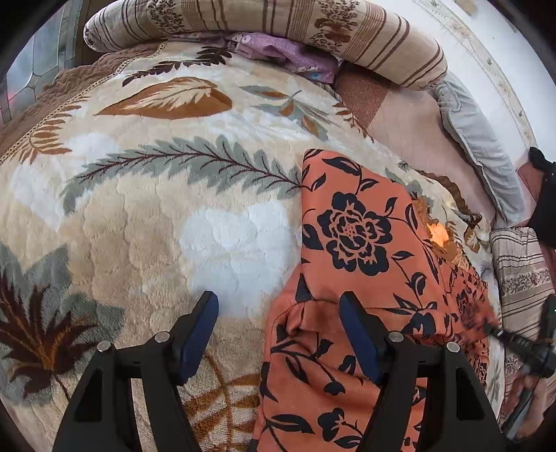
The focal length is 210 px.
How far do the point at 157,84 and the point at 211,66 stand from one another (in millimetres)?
117

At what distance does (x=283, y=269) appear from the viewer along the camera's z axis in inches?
6.00

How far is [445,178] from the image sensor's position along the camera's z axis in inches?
16.25

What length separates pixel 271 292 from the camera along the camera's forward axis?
0.460ft

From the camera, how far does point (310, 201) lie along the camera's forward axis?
0.176m

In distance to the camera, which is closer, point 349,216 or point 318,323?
point 318,323

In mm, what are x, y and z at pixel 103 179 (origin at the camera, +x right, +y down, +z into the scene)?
(-135, -46, 121)

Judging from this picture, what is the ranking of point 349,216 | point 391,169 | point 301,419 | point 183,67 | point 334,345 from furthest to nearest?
1. point 391,169
2. point 183,67
3. point 349,216
4. point 334,345
5. point 301,419

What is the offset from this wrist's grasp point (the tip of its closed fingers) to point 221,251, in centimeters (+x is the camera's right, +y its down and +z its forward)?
(-3.7, -2.6, 0.7)

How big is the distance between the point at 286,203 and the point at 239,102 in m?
0.166

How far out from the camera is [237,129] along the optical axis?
206 mm

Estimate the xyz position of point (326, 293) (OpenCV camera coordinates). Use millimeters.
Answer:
(31, 35, 131)

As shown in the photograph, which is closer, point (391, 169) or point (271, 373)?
point (271, 373)

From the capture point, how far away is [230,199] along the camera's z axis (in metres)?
0.161

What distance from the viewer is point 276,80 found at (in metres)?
0.302

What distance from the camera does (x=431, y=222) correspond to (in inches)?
11.24

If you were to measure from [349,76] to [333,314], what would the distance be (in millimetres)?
483

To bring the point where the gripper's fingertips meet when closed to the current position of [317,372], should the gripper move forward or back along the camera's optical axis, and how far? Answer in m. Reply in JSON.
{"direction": "back", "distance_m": 0.030}

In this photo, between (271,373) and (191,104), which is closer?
(271,373)

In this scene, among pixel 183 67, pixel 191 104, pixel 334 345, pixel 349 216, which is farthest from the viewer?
pixel 183 67

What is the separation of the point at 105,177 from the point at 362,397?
9.50 inches

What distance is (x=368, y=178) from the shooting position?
18.6cm

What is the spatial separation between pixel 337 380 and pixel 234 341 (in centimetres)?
6.6

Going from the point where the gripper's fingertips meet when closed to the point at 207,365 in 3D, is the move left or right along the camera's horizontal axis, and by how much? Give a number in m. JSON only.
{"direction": "left", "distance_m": 0.038}

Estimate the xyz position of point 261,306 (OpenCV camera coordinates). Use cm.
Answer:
(-1.0, 4.3, 13.2)

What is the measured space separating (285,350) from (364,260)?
0.085 metres

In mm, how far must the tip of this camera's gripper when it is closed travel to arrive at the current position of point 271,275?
18
